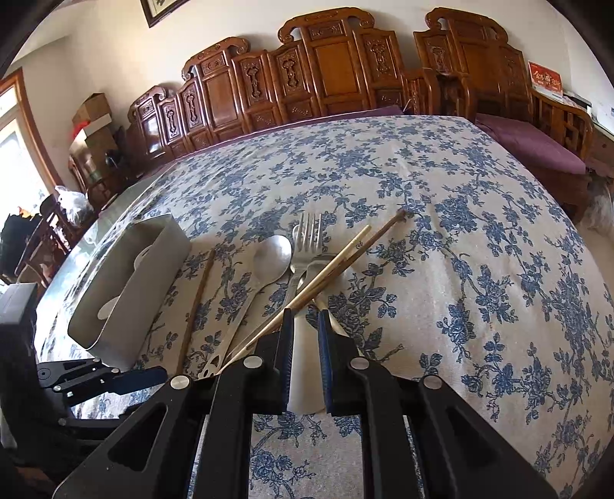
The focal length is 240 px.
depth to the point at (257, 271) - 235 mm.
straight-line distance the point at (399, 269) to the point at (283, 304) - 104 mm.
distance camera to the point at (283, 304) - 197 mm.
3D distance between the point at (257, 271) and the point at (141, 341) - 154 mm.
the point at (175, 301) observed depth - 236 mm.
estimated depth of the point at (403, 321) - 161 mm.
estimated depth of the point at (141, 341) - 199 mm.
line length the point at (357, 143) to the point at (403, 321) - 370 mm.
